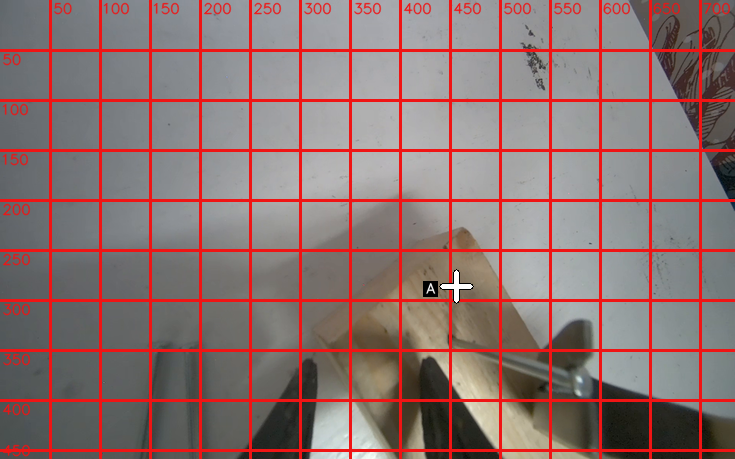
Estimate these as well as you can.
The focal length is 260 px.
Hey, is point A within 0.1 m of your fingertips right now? yes
